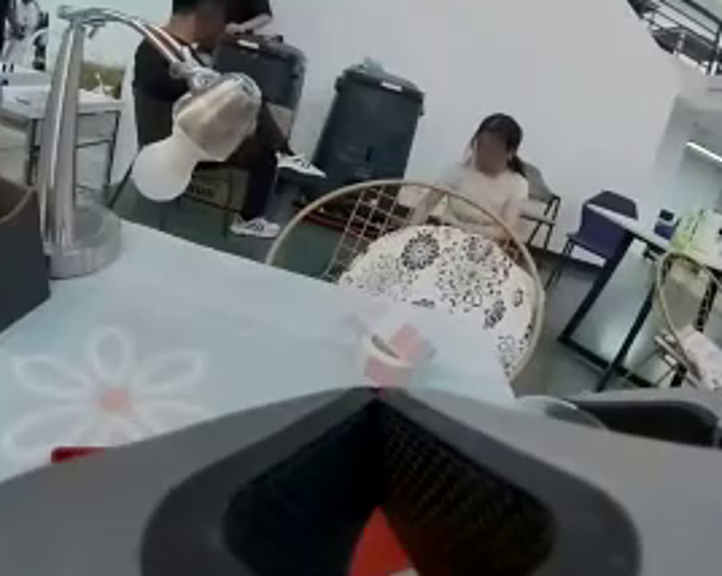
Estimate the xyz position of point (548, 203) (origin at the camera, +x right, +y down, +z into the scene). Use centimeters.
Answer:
(147.7, -62.2, 297.7)

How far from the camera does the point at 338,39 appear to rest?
2510 mm

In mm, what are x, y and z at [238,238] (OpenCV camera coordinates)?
(-621, -238, 2009)

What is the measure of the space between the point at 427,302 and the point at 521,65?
104.86 inches

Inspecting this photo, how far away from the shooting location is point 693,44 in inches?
149.47

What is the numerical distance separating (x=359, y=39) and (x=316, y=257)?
5.384ft

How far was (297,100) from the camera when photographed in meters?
2.427

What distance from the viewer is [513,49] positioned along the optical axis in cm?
255.9

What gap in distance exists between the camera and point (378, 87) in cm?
216.6

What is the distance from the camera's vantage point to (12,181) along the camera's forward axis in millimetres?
266

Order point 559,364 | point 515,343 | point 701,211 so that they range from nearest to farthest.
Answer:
point 515,343 → point 701,211 → point 559,364

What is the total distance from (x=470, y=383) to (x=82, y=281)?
383 mm

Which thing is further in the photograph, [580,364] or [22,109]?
[580,364]

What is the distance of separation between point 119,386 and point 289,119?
2114 millimetres

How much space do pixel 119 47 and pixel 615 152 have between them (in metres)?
5.604

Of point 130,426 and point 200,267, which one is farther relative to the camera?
point 200,267

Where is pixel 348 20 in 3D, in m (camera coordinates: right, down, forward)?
(-0.094, -1.878, 2.455)

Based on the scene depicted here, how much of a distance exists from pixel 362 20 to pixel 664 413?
2.995 m

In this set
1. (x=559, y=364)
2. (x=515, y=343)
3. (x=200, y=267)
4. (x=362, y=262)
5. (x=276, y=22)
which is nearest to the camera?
(x=200, y=267)

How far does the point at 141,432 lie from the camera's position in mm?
250

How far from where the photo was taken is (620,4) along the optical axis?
2392mm

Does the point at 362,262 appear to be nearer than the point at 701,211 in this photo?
Yes

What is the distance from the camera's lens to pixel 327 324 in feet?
1.396
